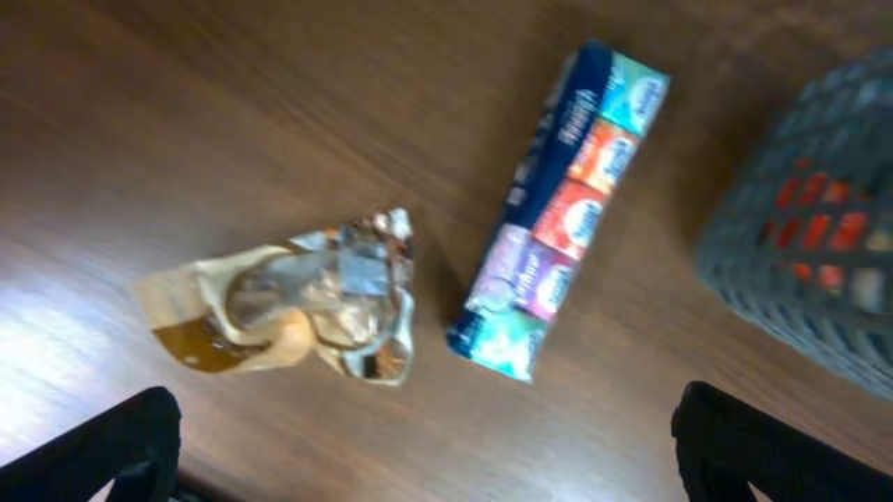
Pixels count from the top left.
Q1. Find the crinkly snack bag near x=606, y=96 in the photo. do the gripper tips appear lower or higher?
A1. Lower.

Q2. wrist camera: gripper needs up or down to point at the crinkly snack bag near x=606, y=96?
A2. Up.

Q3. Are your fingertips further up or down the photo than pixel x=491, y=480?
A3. Up.

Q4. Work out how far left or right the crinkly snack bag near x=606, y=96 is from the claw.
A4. Right: 0.121 m.

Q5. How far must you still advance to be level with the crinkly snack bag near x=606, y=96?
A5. ~0.293 m.

